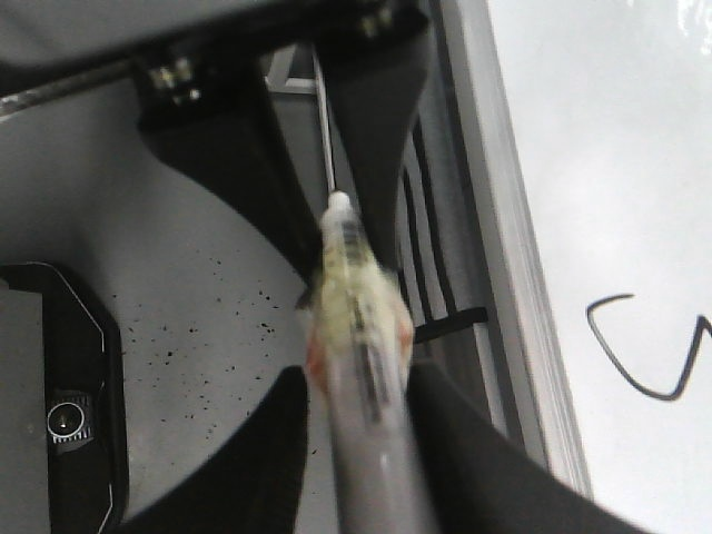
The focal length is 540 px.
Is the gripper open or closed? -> The gripper is closed around an object.
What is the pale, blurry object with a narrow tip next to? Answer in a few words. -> The black gripper fingers
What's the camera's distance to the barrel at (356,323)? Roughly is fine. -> 0.11 meters
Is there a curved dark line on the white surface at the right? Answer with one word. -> Yes
